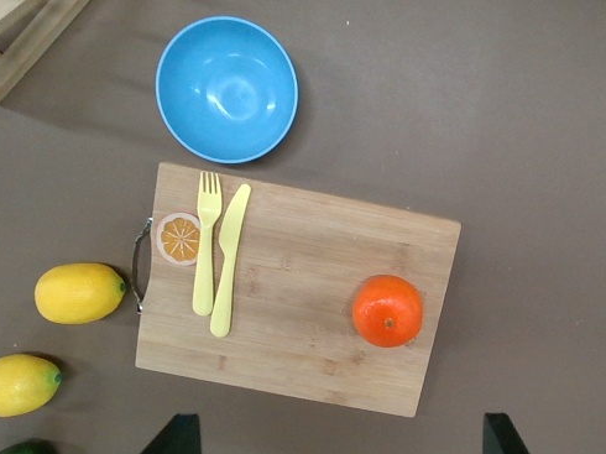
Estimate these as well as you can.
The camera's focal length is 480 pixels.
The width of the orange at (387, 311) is 7.4 centimeters.
